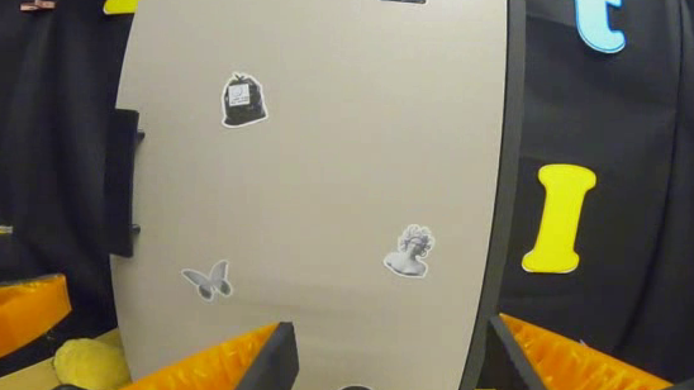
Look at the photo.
The camera's distance to the cabinet door at x=332, y=184 comes out to 30 cm.
From the lens, the spot at x=331, y=43 is about 29 cm away.
As the crow flies, the cabinet door at x=332, y=184 to the spot at x=331, y=43 is 12 cm.
The range from the camera to the spot at x=668, y=43 is 73 cm.
Comparing the spot at x=457, y=22 and the spot at x=661, y=136, the smaller distance from the camera belongs to the spot at x=457, y=22.
The camera's distance to the spot at x=261, y=105 comes out to 30 cm.
The image puts the spot at x=346, y=71 at a depth of 29 cm.
